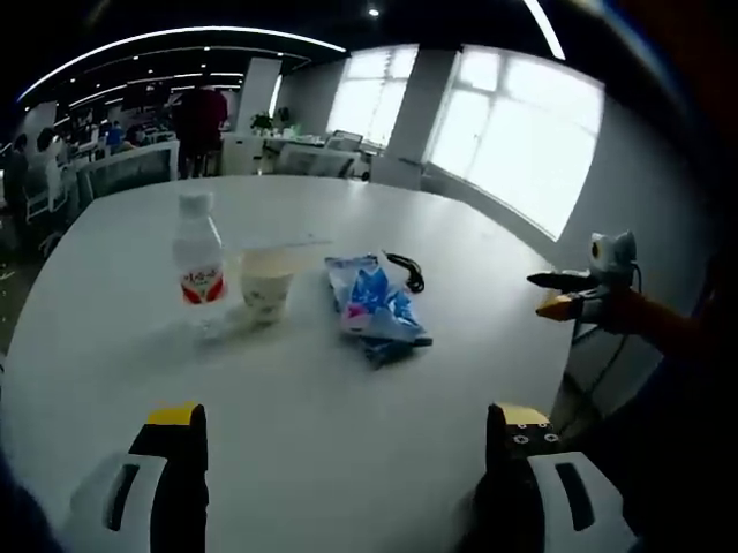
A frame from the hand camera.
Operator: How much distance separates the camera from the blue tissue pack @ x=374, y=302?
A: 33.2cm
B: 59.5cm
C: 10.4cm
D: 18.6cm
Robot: A
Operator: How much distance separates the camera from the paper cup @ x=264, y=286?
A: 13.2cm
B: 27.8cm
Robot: B
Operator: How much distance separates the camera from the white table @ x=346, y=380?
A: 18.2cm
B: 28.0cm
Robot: B
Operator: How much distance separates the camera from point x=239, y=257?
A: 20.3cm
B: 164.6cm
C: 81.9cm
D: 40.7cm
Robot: D
